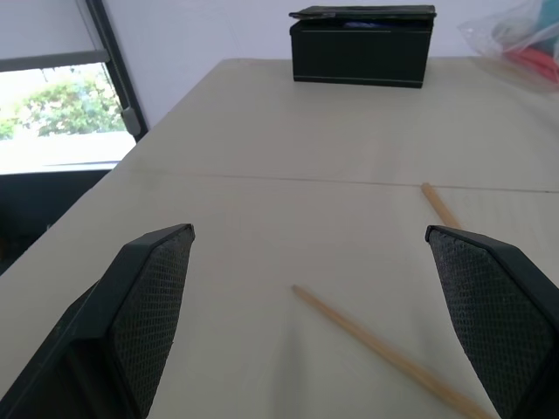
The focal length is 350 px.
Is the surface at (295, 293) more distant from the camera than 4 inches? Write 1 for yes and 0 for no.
1
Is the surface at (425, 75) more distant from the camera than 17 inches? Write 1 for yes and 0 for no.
1
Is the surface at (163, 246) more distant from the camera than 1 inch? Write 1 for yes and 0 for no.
1
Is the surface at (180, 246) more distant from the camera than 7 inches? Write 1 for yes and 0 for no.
0
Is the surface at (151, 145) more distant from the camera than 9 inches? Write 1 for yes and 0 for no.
1
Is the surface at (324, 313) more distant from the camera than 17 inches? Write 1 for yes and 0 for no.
0
